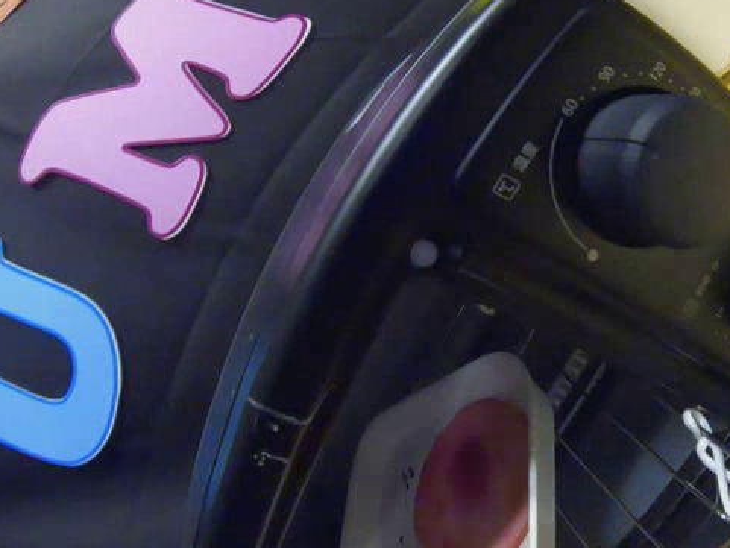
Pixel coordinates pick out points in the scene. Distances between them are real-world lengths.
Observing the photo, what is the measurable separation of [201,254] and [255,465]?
57.2cm

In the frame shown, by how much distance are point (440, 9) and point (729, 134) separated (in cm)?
66.1

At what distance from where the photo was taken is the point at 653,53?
8.7 cm

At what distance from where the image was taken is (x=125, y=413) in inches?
25.11

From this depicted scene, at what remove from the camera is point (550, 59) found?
85mm

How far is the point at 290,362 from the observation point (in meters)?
0.093

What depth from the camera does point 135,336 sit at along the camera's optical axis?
0.629 metres

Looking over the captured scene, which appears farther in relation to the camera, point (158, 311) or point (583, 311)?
point (158, 311)

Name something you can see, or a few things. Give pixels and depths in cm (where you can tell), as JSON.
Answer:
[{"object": "wire rack", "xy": [621, 494]}, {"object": "black toaster oven", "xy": [468, 251], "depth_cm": 9.3}, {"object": "white square plate", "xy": [384, 509]}]

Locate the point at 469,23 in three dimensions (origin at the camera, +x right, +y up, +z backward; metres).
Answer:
(0.015, 0.056, -0.084)

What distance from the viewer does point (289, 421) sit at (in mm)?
95

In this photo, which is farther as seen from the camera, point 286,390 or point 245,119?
point 245,119

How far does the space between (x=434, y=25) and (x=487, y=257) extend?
0.658 metres

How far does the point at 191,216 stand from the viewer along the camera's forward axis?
2.036 ft

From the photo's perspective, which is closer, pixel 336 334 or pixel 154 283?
pixel 336 334

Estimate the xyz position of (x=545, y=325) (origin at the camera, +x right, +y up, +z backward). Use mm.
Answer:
(39, -12, -102)

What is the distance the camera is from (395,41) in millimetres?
616

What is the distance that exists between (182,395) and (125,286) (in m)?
0.186
